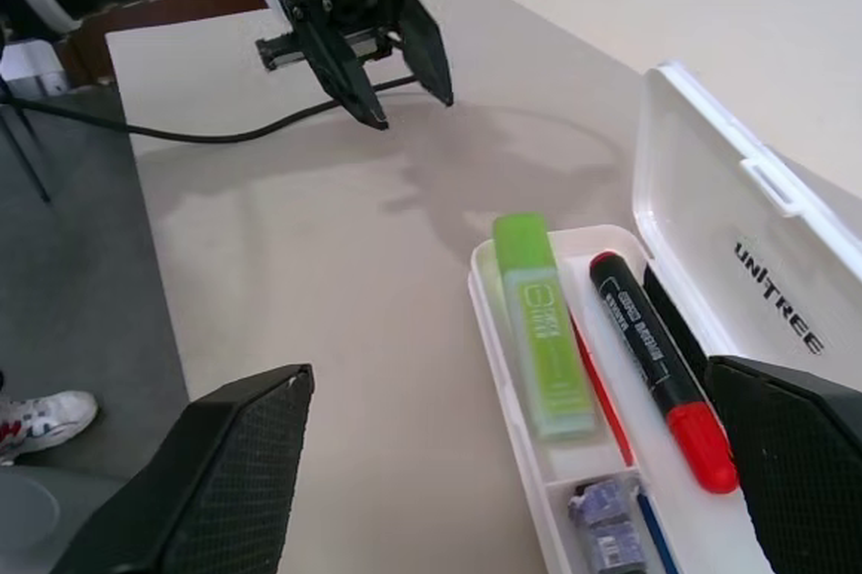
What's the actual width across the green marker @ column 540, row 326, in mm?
25 millimetres
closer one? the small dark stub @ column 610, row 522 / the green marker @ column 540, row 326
the small dark stub
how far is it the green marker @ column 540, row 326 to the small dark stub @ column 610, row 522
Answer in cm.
8.8 centimetres
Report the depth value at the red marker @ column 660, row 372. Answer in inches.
9.5 inches
